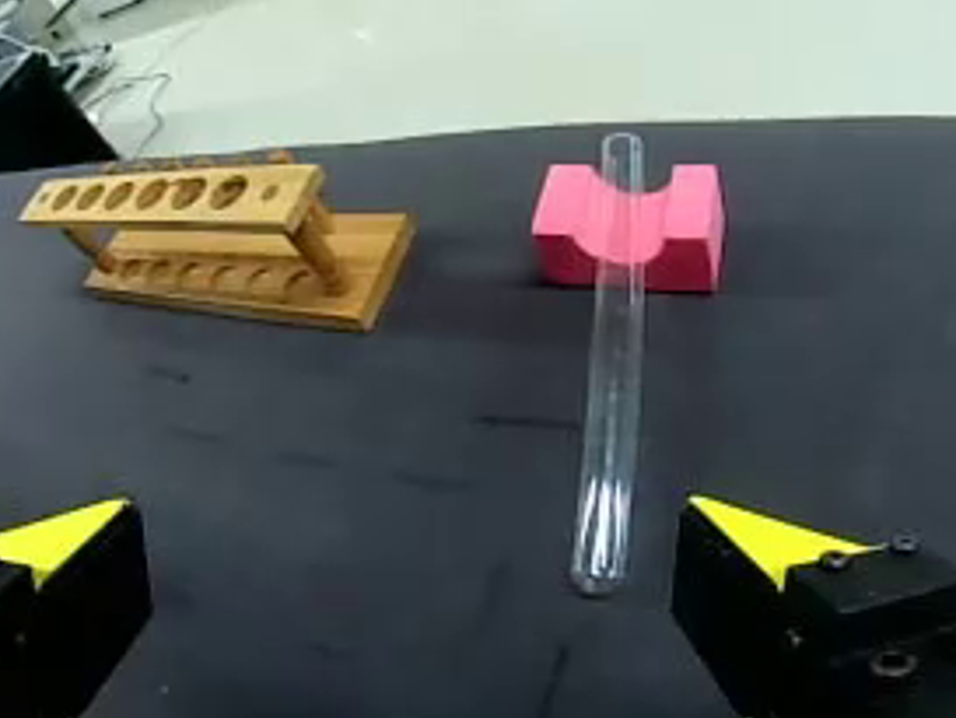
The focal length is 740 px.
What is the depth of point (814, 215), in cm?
31.3
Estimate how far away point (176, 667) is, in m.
0.279
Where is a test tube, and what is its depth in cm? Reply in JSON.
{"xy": [621, 292], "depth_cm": 30.5}
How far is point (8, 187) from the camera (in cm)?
68.7
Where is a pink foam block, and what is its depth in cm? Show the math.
Pixel: (674, 243)
Edge pixels: (534, 229), (723, 229)
Apparent size = 723 - 534 = 189 px
Physical size: about 8.2 cm
Distance = focal length * physical size / apparent size = 740 * 8.2 / 189 = 32.1 cm
